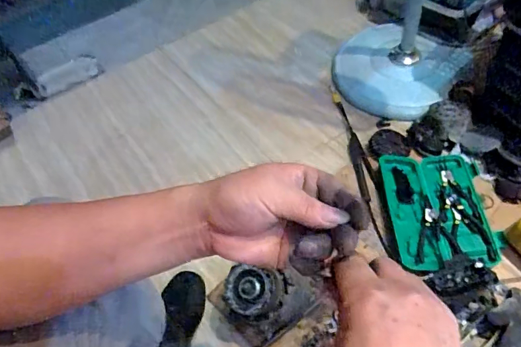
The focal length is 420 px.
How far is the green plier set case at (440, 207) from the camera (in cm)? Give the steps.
Edge pixels: (392, 233), (499, 233)
Real size: about 23.6 cm
Size in the image = 499 - 392 = 107 px
Distance = focal length * real size / size in the image = 420 * 23.6 / 107 = 92.6 cm
